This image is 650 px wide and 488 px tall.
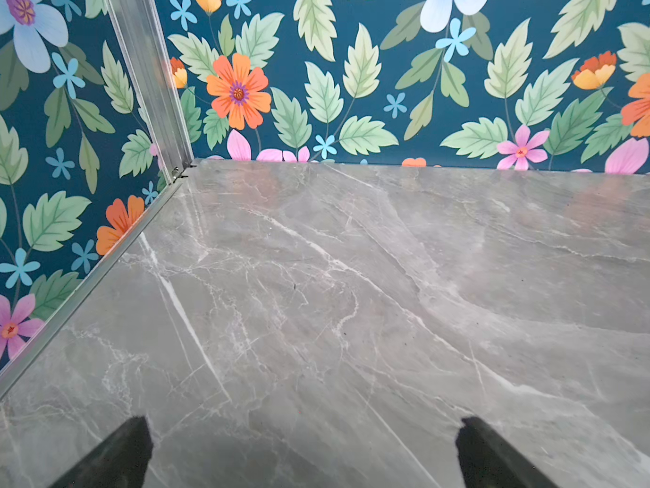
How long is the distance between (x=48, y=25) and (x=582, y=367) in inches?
20.08

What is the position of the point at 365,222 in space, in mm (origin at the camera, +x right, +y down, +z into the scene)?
(40, -20, 330)

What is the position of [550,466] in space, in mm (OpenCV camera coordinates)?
(117, 108, 169)

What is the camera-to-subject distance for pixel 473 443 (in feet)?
0.289

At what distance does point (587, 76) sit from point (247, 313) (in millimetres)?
444

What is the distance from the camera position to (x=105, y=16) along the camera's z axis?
0.353m

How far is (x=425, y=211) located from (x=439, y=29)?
0.635 ft

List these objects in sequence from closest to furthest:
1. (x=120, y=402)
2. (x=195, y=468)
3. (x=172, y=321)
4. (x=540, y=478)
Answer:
(x=540, y=478), (x=195, y=468), (x=120, y=402), (x=172, y=321)

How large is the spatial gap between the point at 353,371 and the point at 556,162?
1.327ft

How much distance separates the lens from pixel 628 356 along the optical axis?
21.8 cm

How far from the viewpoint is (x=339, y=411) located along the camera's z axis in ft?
0.615

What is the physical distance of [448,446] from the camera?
0.572 feet

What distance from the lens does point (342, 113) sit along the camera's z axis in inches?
16.84

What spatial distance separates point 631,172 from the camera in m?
0.435

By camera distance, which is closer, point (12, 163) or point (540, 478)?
point (540, 478)

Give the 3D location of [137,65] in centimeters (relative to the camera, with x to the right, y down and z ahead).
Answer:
(-23.8, -20.9, 39.1)

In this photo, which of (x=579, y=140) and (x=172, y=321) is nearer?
(x=172, y=321)

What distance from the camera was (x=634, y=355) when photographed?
0.219 metres

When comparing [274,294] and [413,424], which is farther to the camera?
[274,294]

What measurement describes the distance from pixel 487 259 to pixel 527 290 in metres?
0.039

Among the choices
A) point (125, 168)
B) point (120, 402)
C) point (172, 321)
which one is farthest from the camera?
point (125, 168)

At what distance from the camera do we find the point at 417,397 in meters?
0.194

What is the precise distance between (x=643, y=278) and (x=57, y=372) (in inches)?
17.56
